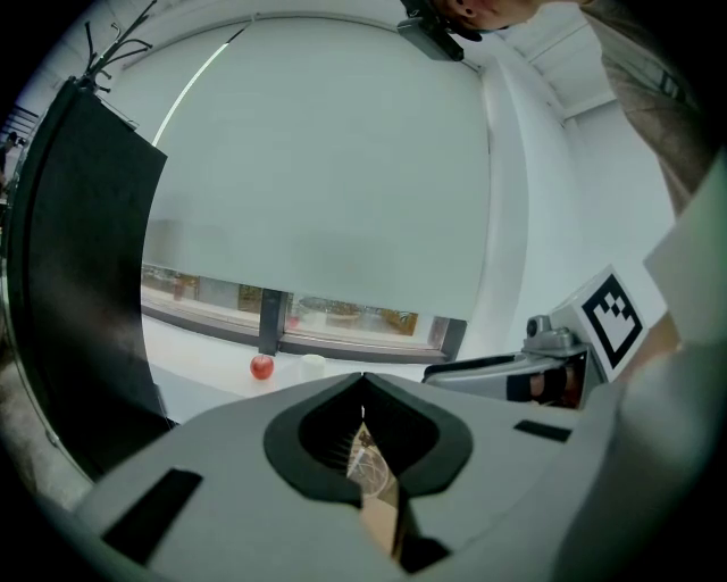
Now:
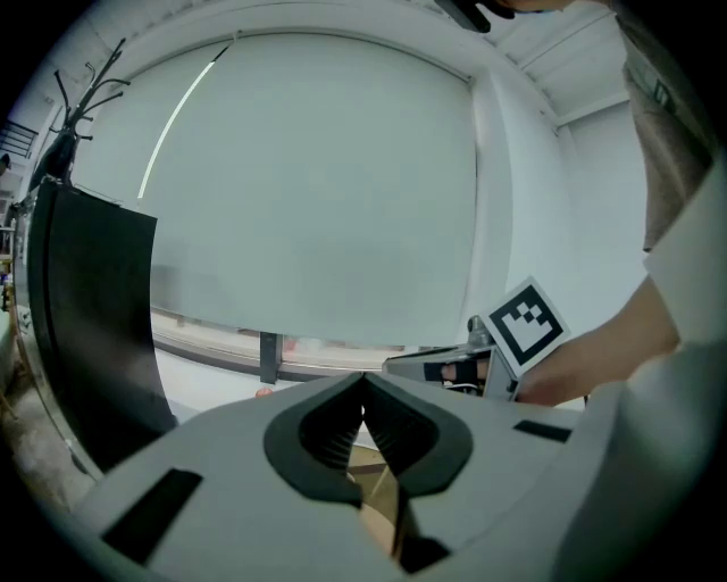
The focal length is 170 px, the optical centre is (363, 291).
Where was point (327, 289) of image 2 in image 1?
[342, 247]
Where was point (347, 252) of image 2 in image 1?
[365, 211]
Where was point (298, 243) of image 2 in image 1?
[314, 198]
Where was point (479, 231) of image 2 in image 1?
[495, 209]
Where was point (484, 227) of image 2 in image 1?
[500, 205]
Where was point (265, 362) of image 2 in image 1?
[265, 332]
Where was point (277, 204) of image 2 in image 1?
[297, 159]
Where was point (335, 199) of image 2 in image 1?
[356, 159]
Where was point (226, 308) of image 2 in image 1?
[228, 263]
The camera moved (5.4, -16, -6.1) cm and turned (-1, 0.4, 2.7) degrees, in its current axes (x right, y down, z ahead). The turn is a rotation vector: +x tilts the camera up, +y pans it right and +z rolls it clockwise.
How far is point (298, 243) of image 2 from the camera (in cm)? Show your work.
Same point in image 1: (314, 198)
Lens distortion: too large to triangulate
Depth by eye ≈ 62.2 cm
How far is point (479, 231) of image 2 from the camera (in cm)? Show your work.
Same point in image 1: (495, 209)
Lens distortion: too large to triangulate
Depth by eye ≈ 77.3 cm
